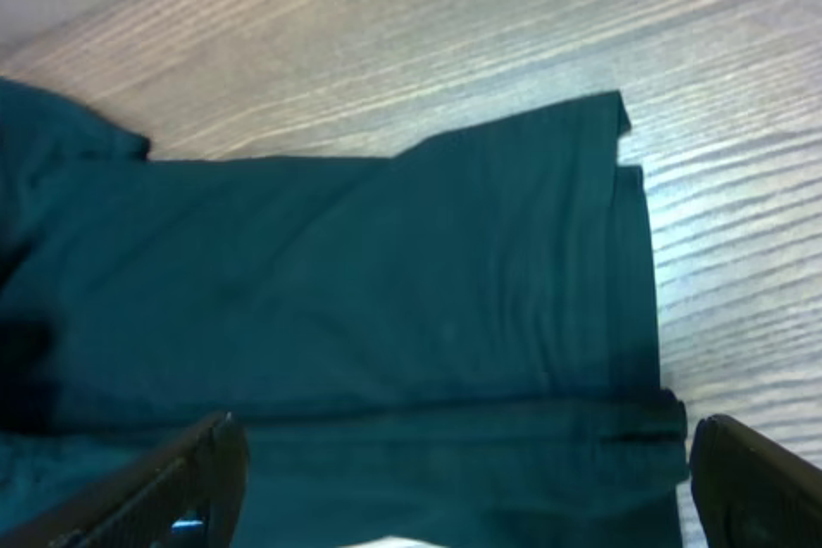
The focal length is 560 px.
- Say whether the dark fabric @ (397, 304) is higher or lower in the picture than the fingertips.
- higher
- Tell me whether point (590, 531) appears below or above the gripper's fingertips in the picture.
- below
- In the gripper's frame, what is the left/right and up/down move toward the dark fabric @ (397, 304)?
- 4.5 cm to the left and 10.9 cm down
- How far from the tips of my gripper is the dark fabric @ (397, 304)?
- about 25.4 cm
